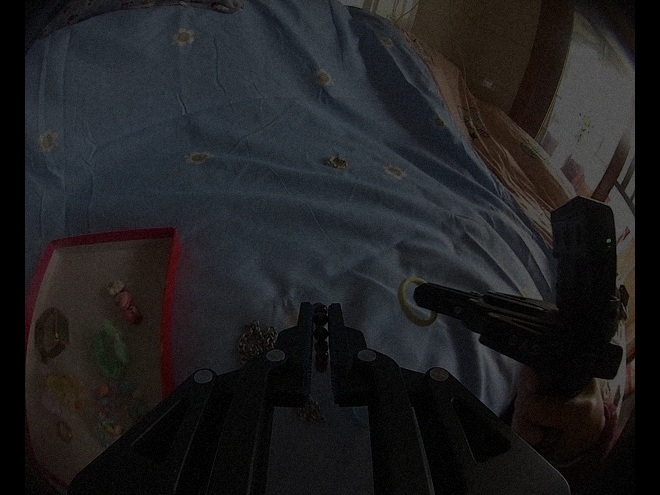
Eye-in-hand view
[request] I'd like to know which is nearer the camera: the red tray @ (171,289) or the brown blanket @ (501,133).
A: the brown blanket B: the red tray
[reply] B
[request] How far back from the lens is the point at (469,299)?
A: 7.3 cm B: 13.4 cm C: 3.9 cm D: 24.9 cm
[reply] B
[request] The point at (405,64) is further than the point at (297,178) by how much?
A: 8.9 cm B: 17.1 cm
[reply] B
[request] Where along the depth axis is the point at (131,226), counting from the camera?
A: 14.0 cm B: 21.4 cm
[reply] B
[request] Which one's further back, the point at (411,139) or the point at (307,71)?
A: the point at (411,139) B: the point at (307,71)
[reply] A
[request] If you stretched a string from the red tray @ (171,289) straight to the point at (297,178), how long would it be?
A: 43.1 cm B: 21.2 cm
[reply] B
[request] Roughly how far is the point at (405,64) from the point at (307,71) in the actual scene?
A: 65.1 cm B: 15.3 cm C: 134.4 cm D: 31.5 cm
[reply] D
